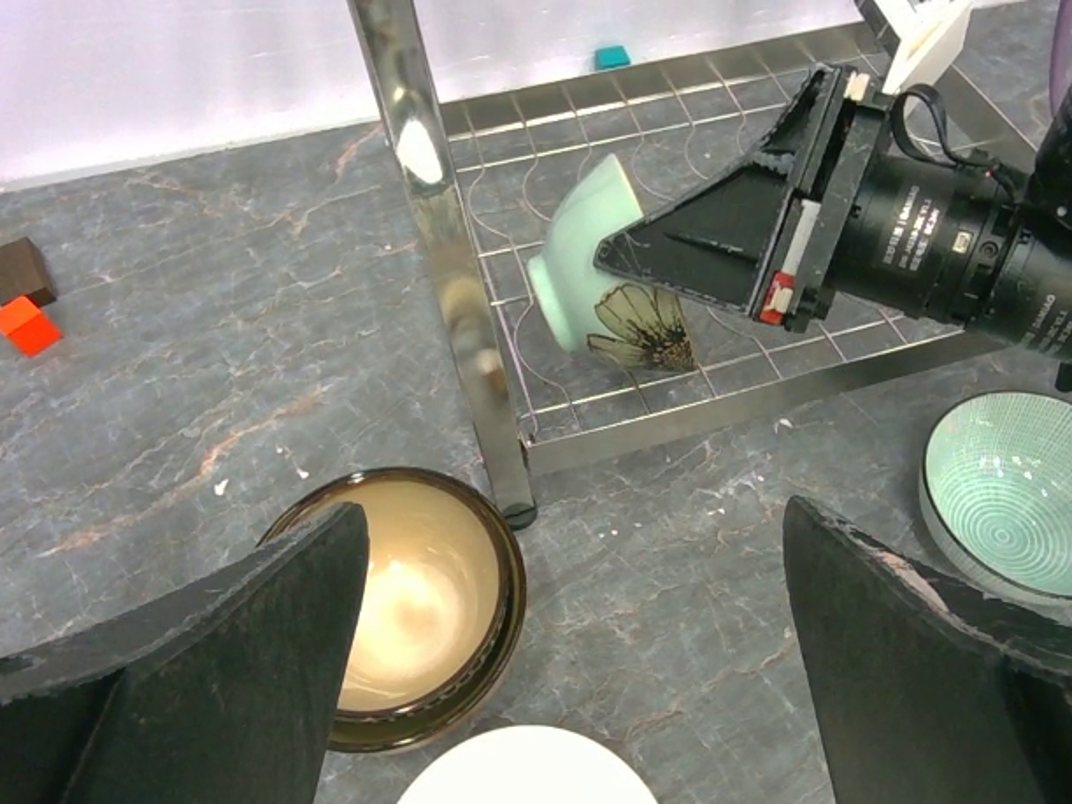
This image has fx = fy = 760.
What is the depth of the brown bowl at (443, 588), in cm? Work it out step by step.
Real size ≈ 12.1 cm
Edge pixels: (366, 473), (450, 724)
Apparent size = √((450 - 366)² + (724 - 473)²) = 265 px
Depth = focal length × real size / apparent size = 760 × 12.1 / 265 = 34.7 cm
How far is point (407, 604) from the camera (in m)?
0.37
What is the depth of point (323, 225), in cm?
55.6
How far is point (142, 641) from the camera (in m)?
0.08
